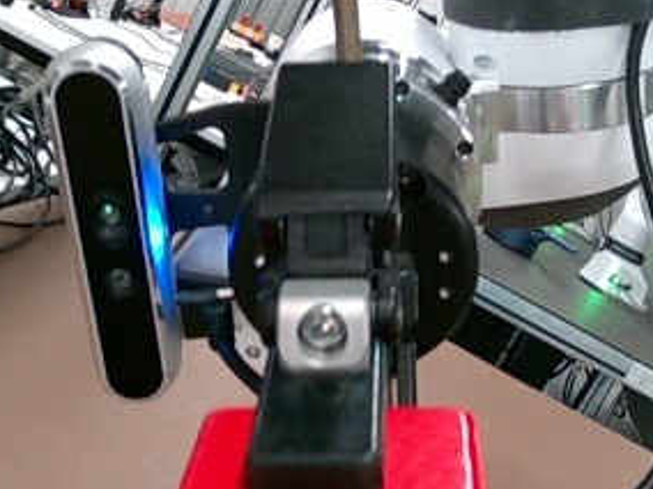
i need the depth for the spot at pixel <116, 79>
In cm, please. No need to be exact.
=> About 23 cm from the camera.
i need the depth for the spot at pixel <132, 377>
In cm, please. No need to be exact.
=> About 27 cm from the camera.
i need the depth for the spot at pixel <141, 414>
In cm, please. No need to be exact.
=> About 75 cm from the camera.
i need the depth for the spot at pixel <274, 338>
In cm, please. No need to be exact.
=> About 15 cm from the camera.
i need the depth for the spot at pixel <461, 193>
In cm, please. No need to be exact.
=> About 27 cm from the camera.
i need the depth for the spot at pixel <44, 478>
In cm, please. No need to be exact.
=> About 61 cm from the camera.
